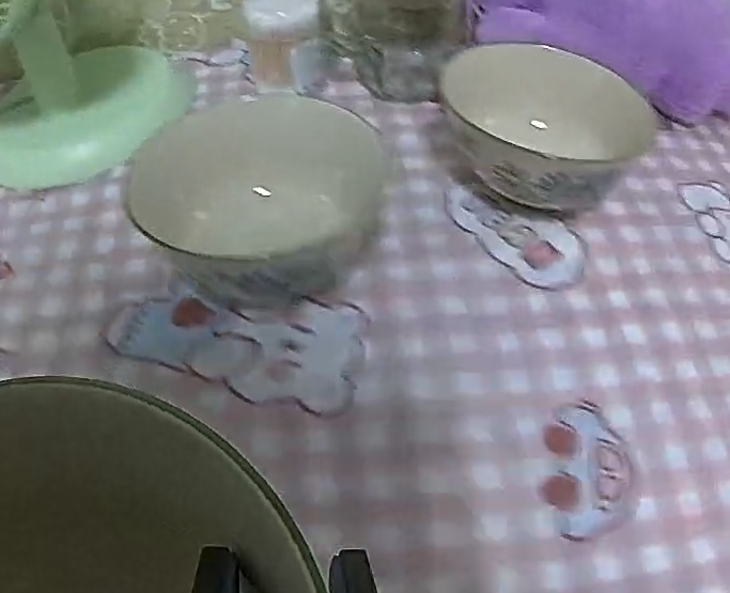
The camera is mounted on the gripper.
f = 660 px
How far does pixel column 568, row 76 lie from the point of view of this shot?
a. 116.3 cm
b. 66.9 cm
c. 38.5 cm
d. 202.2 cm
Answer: c.
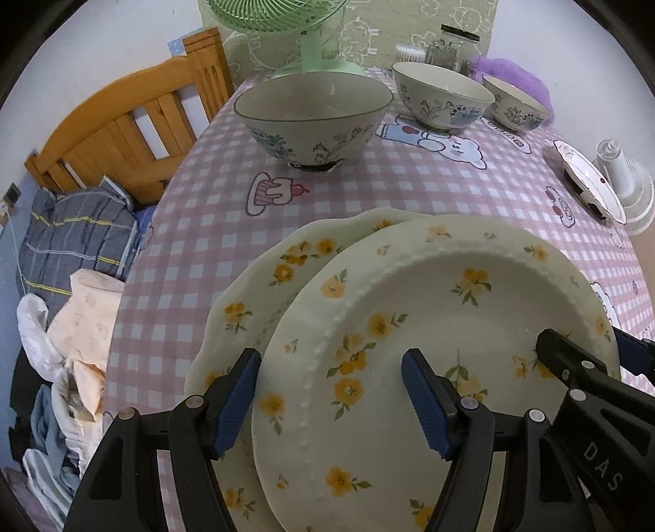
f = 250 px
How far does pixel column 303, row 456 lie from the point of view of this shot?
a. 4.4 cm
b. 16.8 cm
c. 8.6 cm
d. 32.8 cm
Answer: c.
